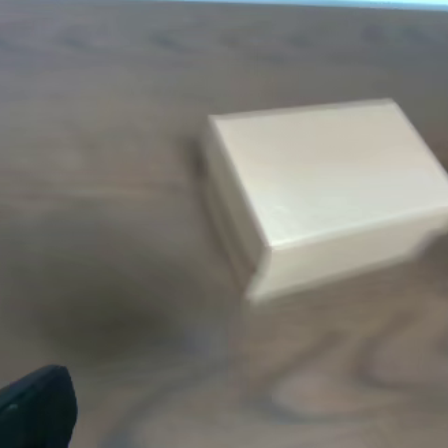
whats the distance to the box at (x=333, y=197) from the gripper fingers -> I estimate 272 millimeters.
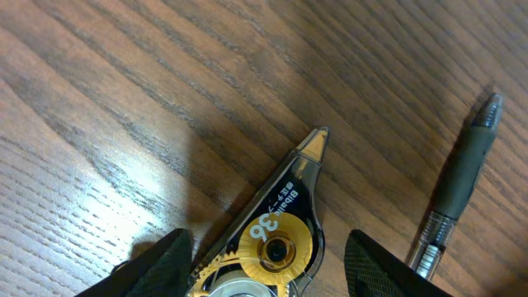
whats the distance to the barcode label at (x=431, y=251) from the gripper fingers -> I estimate 76 millimeters.
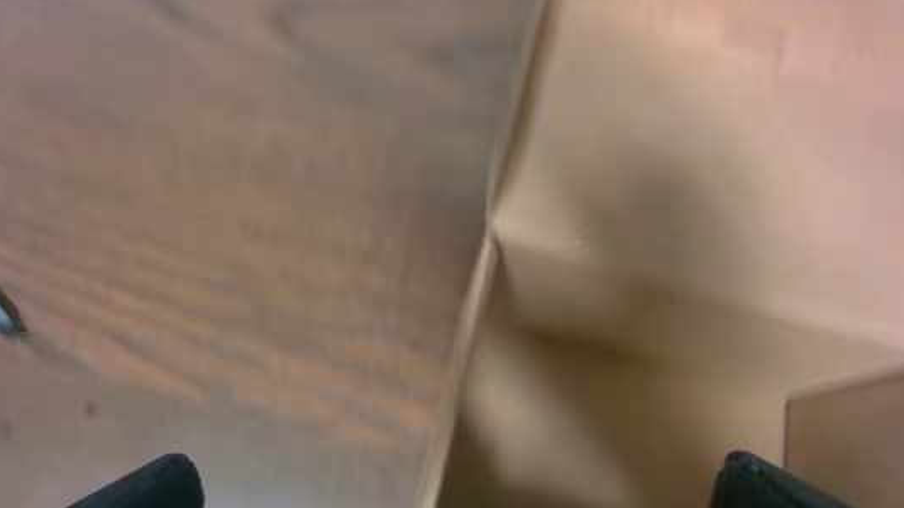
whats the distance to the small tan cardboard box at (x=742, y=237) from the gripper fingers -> I estimate 182 millimeters.
